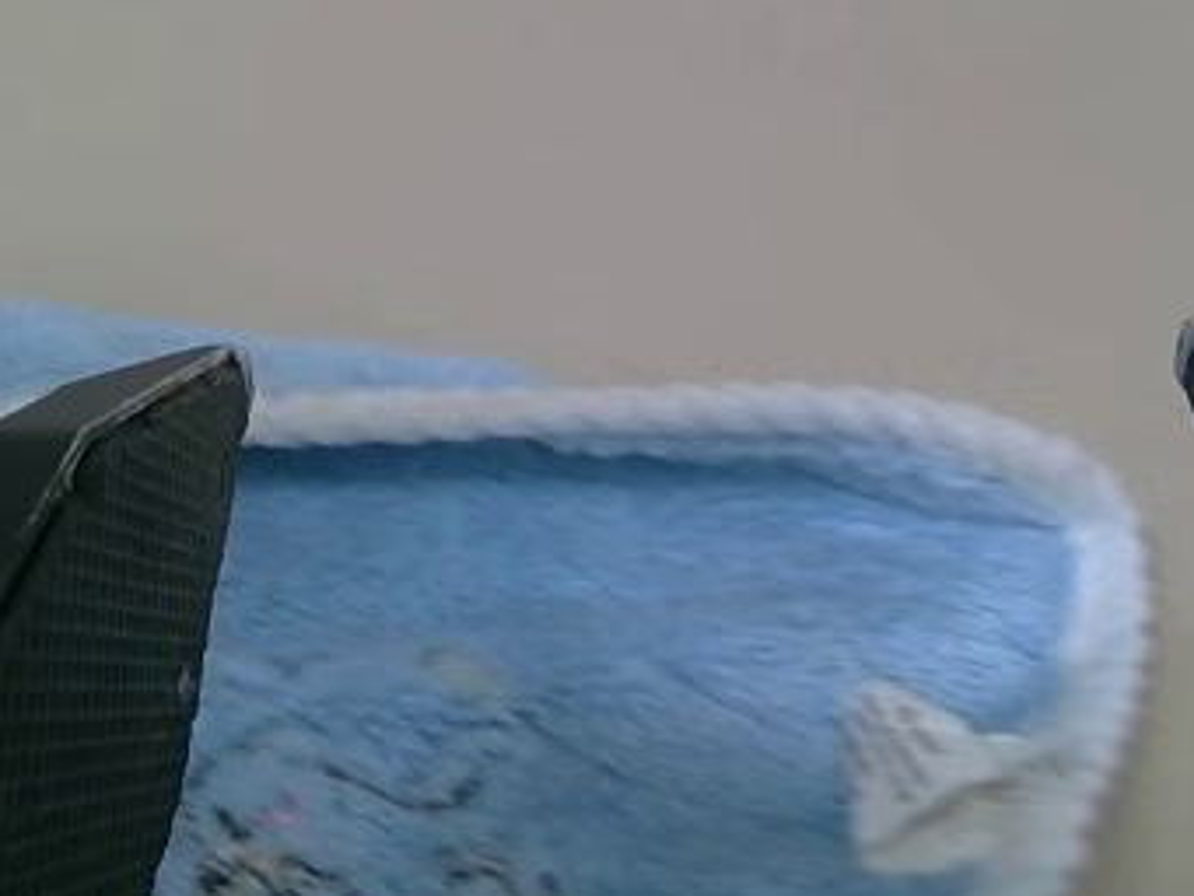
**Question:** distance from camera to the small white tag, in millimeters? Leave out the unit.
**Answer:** 140

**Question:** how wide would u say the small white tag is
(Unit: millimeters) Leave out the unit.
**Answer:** 16

